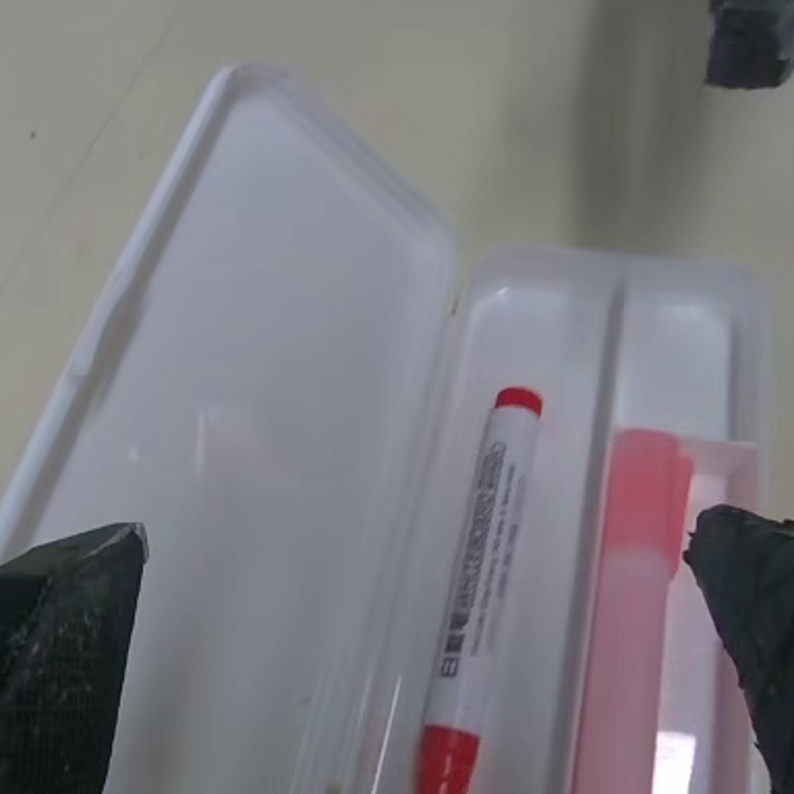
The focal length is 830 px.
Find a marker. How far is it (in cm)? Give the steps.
Position in the image: (463, 672)
Endpoints: (443, 627), (494, 637)
Apparent span = sqrt((494 - 443)^2 + (637 - 627)^2) = 52 px
True span: about 1.3 cm
Depth = focal length * true span / apparent span = 830 * 1.3 / 52 = 20.8 cm
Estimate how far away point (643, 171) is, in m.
0.285
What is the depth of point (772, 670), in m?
0.085
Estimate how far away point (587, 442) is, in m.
0.234
